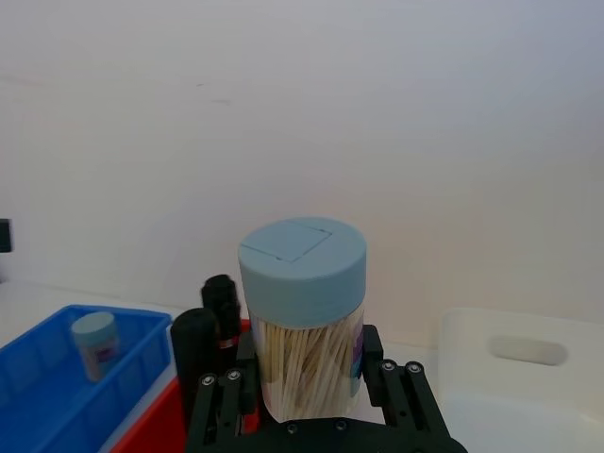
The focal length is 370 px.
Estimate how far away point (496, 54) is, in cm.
37.5
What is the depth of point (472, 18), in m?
0.372
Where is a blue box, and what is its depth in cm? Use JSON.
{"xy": [53, 411], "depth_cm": 45.2}
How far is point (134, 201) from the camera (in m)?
0.608
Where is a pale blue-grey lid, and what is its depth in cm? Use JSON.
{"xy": [303, 264], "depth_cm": 12.0}
